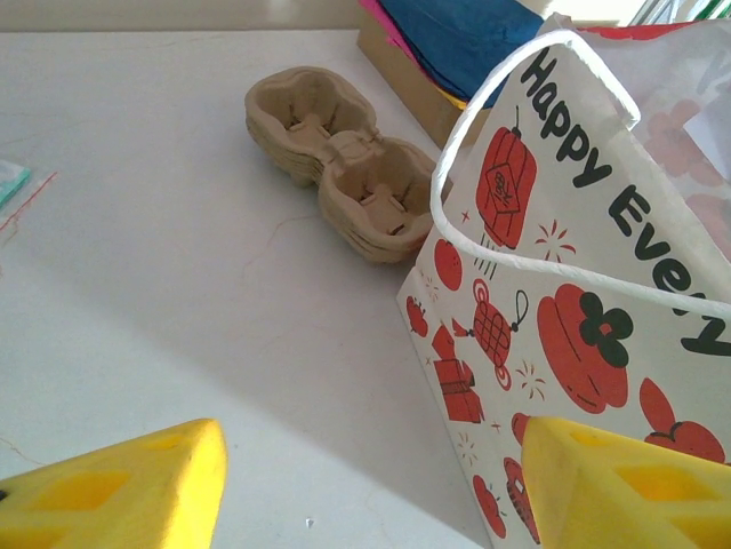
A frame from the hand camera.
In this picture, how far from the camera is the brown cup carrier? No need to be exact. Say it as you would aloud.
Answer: Forty-five centimetres
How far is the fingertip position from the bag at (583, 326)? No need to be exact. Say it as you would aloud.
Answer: Thirteen centimetres
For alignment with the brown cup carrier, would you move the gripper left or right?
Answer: Left
